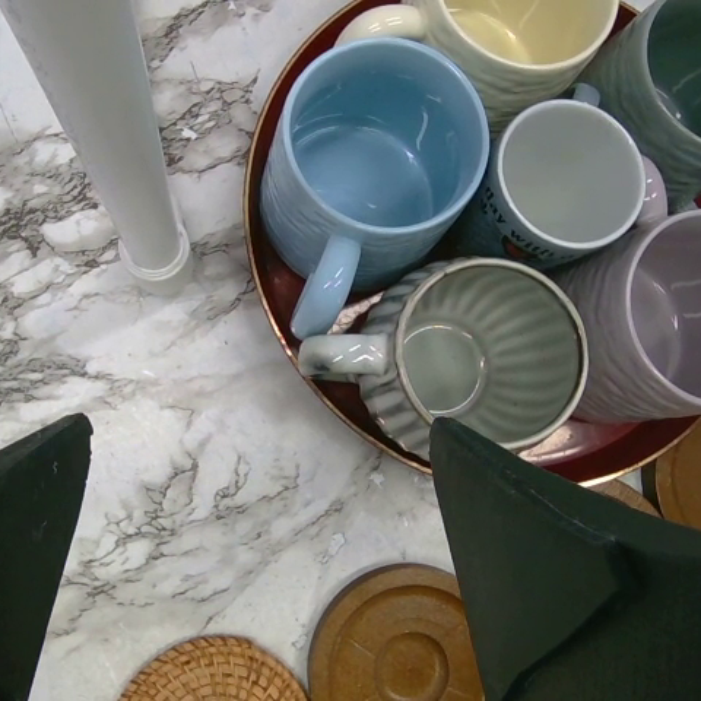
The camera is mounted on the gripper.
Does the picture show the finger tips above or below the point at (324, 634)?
above
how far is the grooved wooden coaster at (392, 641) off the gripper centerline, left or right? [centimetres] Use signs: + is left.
-6.3
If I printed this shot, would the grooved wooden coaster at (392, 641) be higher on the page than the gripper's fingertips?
no
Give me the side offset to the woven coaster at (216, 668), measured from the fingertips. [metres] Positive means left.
+0.029
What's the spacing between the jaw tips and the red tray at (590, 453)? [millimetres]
254
